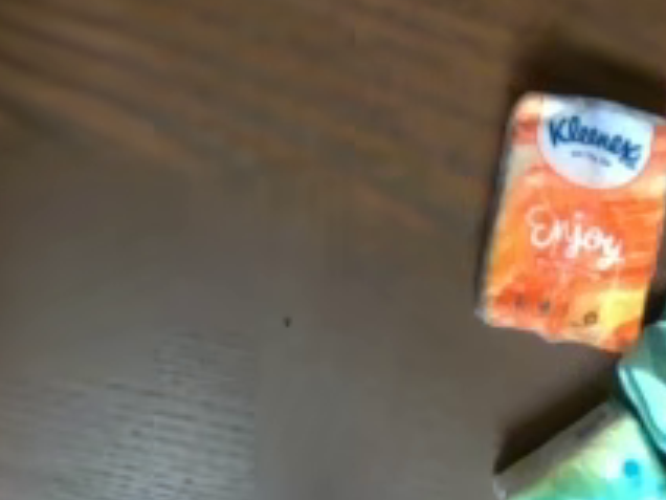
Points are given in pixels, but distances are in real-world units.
Query: Pixel (268, 231) is how far from pixel (545, 224)?
Result: 9.0 cm
Query: how about pixel (592, 168), is it farther than 21 cm from the camera
Answer yes or no.
Result: yes
Query: Estimate the camera's range to pixel (611, 476).
Result: 31.5 cm
Query: i need the depth for pixel (365, 20)
Result: 33.6 cm
Query: Checking: how far is pixel (268, 231) from my camera right now?
Result: 34.3 cm
Query: Check whether the distance from the camera to pixel (70, 306) is below 15 cm. Answer yes or no.
Result: no
